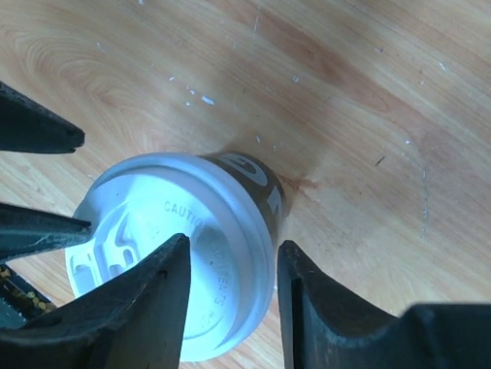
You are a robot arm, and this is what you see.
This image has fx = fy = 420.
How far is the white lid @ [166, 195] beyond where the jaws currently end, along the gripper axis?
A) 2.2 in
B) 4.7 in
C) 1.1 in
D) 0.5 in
D
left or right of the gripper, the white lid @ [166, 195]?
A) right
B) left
B
